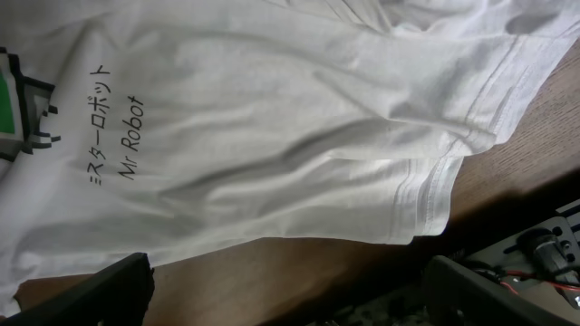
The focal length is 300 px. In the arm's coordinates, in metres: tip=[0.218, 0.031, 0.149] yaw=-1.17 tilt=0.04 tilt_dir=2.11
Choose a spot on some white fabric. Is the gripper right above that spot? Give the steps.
White fabric: pixel (323, 102)
Where the gripper would land: (296, 121)
Error right in the image ≈ 0.020 m
Error up in the image ≈ 0.016 m
Image right, in the arm's axes = (cos(yaw), sin(yaw)) = (cos(-1.17), sin(-1.17)) = (0.390, -0.921)
Image up, in the arm's axes = (-sin(yaw), cos(yaw)) = (0.921, 0.390)
Move = error right × image right + error up × image up = 0.020 × (0.390, -0.921) + 0.016 × (0.921, 0.390) = (0.023, -0.012) m
Goal = tip + move = (0.218, 0.031) + (0.023, -0.012) = (0.241, 0.019) m
Length of the move = √(0.023² + (-0.012)²) = 0.026 m
Lined up (within 0.02 m)? 0.026 ≥ 0.02, so no
